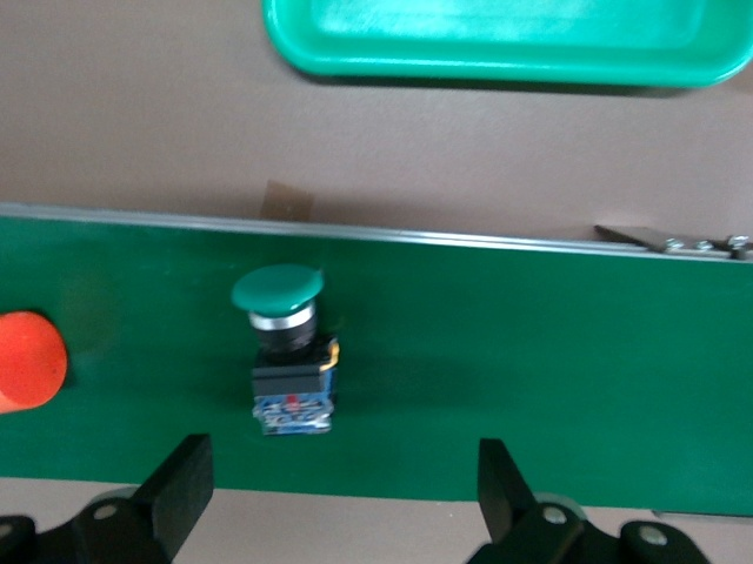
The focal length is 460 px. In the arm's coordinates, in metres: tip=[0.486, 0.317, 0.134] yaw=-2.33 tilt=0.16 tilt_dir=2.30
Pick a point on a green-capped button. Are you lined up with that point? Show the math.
Green-capped button: at (275, 290)
Going straight down, the gripper lands at: (358, 365)
Gap right in the image: about -0.034 m
Gap up in the image: about 0.045 m
Image right, in the arm's axes = (cos(yaw), sin(yaw)) = (cos(-2.33), sin(-2.33)) = (-0.688, -0.725)
Image up, in the arm's axes = (-sin(yaw), cos(yaw)) = (0.725, -0.688)
Move = gap right * image right + gap up * image up = -0.034 * (-0.688, -0.725) + 0.045 * (0.725, -0.688) = (0.056, -0.006) m
Goal = tip + move = (0.486, 0.317) + (0.056, -0.006) = (0.542, 0.311) m
Distance to move = sqrt(0.056^2 + (-0.006)^2) = 0.056 m
Lined up (within 0.02 m)? 0.056 >= 0.02, so no
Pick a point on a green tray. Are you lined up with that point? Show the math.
Green tray: at (602, 41)
Going straight down, the gripper lands at: (358, 365)
Gap right in the image: about 0.134 m
Gap up in the image: about 0.161 m
Image right, in the arm's axes = (cos(yaw), sin(yaw)) = (cos(-2.33), sin(-2.33)) = (-0.688, -0.725)
Image up, in the arm's axes = (-sin(yaw), cos(yaw)) = (0.725, -0.688)
Move = gap right * image right + gap up * image up = 0.134 * (-0.688, -0.725) + 0.161 * (0.725, -0.688) = (0.025, -0.208) m
Goal = tip + move = (0.486, 0.317) + (0.025, -0.208) = (0.511, 0.109) m
Distance to move = sqrt(0.025^2 + (-0.208)^2) = 0.209 m
Lined up (within 0.02 m)? 0.209 >= 0.02, so no
